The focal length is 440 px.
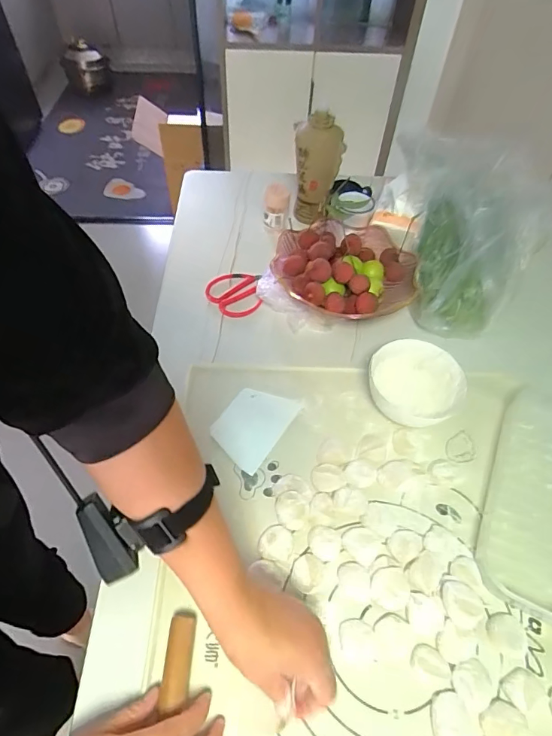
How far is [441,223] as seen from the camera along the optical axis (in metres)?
0.756

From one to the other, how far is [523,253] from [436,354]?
0.690 feet

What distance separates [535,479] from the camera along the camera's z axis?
56.7 centimetres

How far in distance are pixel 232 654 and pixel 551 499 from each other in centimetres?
43.3

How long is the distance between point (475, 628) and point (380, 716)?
0.131 meters

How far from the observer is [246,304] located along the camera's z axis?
739 millimetres

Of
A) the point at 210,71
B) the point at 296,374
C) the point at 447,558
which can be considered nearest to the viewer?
the point at 447,558

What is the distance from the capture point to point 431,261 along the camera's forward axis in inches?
29.39

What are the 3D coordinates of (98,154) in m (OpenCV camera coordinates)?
(-0.917, -1.103, 2.255)

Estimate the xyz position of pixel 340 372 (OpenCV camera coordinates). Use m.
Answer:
(0.098, 0.006, 0.665)

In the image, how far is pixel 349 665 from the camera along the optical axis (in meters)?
0.447

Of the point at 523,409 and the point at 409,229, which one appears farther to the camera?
the point at 409,229

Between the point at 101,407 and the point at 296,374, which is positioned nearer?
the point at 101,407

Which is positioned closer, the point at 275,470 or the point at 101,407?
the point at 101,407

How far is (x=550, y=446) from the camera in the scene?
59.6cm

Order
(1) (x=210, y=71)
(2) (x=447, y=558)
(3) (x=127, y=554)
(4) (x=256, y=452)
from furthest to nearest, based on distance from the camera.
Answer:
(1) (x=210, y=71) → (4) (x=256, y=452) → (2) (x=447, y=558) → (3) (x=127, y=554)

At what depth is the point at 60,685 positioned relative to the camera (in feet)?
2.672

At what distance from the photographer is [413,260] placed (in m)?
0.741

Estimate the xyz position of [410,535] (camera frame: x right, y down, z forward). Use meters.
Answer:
(0.162, 0.200, 0.521)

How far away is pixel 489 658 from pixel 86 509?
42.7cm

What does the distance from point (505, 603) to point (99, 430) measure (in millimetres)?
472

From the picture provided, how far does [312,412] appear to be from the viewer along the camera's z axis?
623mm

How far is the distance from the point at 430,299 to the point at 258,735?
606 mm
